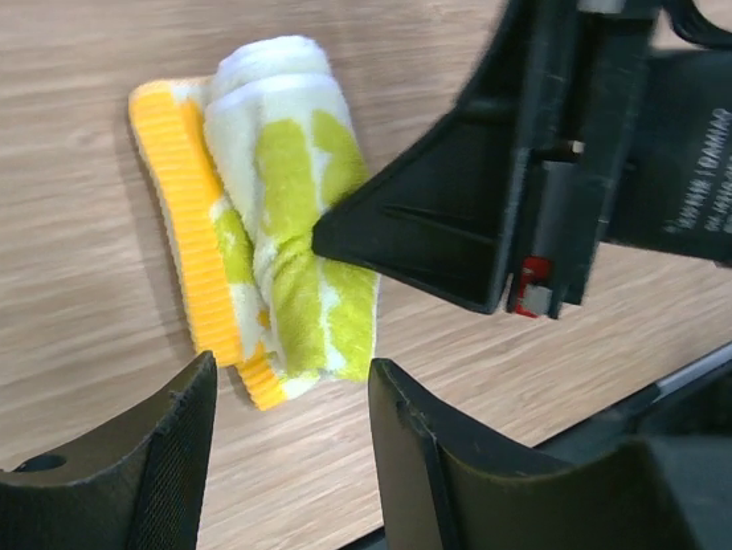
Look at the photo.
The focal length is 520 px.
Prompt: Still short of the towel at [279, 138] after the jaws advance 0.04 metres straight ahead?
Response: yes

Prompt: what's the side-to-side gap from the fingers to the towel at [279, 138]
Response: left by 0.007 metres

